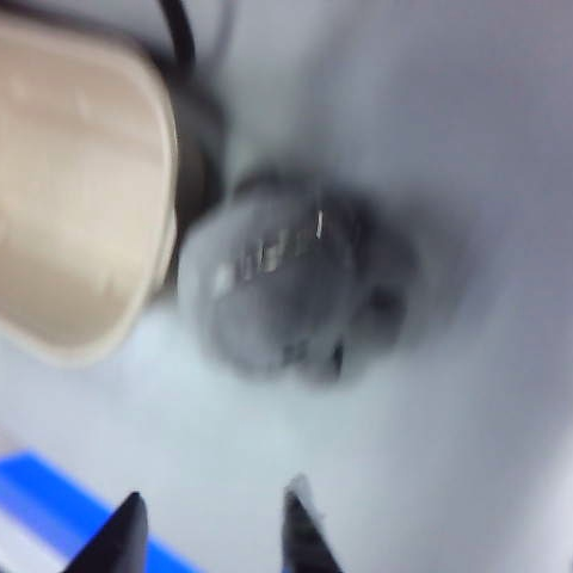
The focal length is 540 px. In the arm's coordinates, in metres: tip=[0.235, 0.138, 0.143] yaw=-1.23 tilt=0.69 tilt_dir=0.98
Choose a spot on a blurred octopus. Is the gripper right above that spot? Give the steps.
Blurred octopus: pixel (287, 281)
Spot straight below the gripper: (383, 383)
Gap right in the picture ≈ -0.015 m
Gap up in the picture ≈ 0.037 m
Picture right, in the arm's axes = (cos(yaw), sin(yaw)) = (cos(-1.23), sin(-1.23)) = (0.334, -0.942)
Picture up, in the arm's axes = (-sin(yaw), cos(yaw)) = (0.942, 0.334)
Move = gap right * picture right + gap up * picture up = -0.015 * (0.334, -0.942) + 0.037 * (0.942, 0.334) = (0.030, 0.026) m
Target = tip + move = (0.235, 0.138) + (0.030, 0.026) = (0.265, 0.164) m
Distance to move = sqrt(0.030^2 + 0.026^2) = 0.040 m
Lined up (within 0.02 m)? 0.040 >= 0.02, so no
